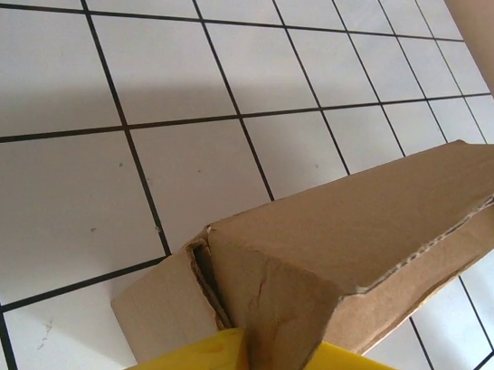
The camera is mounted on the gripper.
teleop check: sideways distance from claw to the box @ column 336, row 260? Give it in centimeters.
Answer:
Right by 1.4 cm.
